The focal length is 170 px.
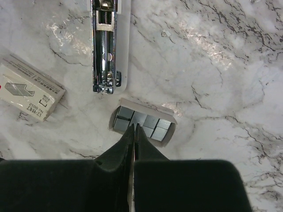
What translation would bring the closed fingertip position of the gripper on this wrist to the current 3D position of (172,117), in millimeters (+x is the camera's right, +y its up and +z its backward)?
(35, 9, -20)

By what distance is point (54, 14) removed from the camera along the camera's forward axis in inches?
5.20

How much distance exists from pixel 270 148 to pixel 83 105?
20.2 cm

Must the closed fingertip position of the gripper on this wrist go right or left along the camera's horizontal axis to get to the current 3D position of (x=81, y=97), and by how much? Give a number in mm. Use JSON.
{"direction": "left", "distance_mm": 51}

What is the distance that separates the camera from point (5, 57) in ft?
0.456

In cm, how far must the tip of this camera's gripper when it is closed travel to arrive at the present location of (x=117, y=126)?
2.1

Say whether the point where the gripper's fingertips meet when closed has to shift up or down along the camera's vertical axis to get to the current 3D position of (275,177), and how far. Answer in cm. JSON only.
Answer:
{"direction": "down", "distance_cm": 6.5}

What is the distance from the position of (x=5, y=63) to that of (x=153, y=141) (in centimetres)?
14.4

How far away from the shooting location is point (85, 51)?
144 mm

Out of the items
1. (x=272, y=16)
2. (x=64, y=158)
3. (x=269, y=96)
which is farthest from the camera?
(x=64, y=158)

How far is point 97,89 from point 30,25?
76mm

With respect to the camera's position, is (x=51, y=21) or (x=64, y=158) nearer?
(x=51, y=21)

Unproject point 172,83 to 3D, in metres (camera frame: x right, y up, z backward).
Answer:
(0.026, 0.021, -0.155)

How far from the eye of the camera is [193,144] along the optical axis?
18.5cm

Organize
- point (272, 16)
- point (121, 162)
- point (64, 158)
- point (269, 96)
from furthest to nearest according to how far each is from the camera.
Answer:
point (64, 158) → point (269, 96) → point (272, 16) → point (121, 162)

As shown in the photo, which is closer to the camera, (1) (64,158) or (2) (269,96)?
(2) (269,96)

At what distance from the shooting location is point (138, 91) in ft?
0.524

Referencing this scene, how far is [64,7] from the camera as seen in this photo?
130 mm

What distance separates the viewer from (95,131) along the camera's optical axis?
0.589 feet

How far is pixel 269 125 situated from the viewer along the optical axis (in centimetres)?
17.4

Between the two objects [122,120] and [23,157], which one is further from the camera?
[23,157]

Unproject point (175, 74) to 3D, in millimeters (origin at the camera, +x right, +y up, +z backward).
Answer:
(29, 29, -152)

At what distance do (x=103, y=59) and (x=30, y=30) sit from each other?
2.79 inches

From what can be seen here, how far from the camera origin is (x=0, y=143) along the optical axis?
18.8cm

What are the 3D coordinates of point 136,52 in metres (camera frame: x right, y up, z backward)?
(-0.005, 0.045, -0.144)

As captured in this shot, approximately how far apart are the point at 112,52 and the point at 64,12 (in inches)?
2.13

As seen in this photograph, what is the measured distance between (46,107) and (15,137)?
0.240ft
